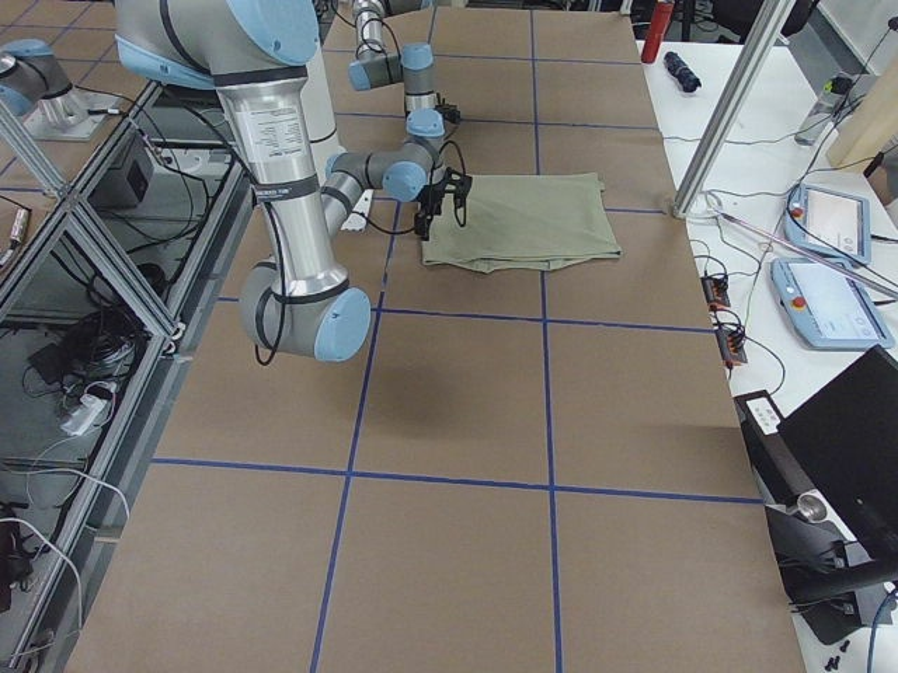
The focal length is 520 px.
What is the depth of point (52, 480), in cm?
174.9
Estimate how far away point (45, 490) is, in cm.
172.9
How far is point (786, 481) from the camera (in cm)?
106.4
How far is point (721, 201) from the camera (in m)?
1.63
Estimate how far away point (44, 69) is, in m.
1.57
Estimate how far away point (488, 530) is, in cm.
96.1
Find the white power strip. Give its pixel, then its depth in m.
(89, 410), 1.862 m
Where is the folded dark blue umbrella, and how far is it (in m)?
(675, 65), 2.041 m
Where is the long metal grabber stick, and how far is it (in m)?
(838, 268), 1.428 m
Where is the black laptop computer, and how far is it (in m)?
(843, 440), 0.878 m
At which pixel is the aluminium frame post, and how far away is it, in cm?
(769, 24), 101.6 cm
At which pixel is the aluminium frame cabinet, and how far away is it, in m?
(111, 278), 1.801 m
